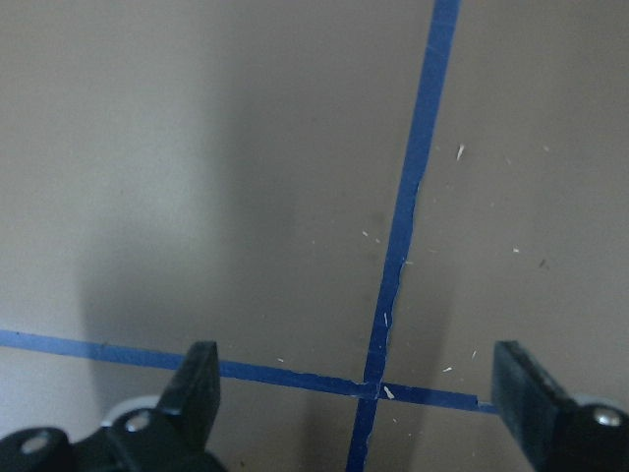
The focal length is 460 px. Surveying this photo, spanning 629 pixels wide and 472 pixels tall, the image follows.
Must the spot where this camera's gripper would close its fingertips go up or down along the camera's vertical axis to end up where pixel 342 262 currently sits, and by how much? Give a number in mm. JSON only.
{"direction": "up", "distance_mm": 26}

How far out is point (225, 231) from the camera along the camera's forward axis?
0.215 meters

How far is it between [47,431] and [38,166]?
0.154 meters

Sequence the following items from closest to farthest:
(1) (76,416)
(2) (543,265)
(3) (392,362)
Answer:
(2) (543,265)
(3) (392,362)
(1) (76,416)

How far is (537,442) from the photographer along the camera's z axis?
11.0 cm

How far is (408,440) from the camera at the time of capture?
0.801 ft

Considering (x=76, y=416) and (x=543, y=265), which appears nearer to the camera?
(x=543, y=265)

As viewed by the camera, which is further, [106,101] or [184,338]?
[184,338]

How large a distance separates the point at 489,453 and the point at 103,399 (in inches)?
8.25

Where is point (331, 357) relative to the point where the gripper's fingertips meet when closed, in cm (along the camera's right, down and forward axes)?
(-0.7, 2.3, 7.2)

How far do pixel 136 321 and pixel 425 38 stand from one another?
0.189 metres

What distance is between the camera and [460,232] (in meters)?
0.208

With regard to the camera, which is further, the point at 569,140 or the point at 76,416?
the point at 76,416

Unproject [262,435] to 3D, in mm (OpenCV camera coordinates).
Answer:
(-32, 109, 249)

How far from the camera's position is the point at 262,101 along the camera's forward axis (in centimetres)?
19.5

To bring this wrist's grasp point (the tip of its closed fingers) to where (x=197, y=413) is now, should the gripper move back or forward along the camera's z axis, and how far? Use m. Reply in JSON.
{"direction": "back", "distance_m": 0.038}

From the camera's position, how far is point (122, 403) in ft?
0.802

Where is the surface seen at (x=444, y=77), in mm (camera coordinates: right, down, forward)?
(50, -65, 188)

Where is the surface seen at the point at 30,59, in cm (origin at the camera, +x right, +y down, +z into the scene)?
(-12.5, -7.5, 19.6)

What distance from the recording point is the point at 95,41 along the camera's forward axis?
0.192 meters

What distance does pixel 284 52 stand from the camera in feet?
0.620

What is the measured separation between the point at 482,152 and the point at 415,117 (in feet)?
0.107

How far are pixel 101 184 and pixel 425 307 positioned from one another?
16.2 centimetres

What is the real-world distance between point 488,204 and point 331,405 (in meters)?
0.129

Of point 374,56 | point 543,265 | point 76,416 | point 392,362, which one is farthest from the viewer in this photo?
point 76,416

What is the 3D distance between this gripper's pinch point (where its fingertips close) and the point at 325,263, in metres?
0.063

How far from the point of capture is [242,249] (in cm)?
21.7
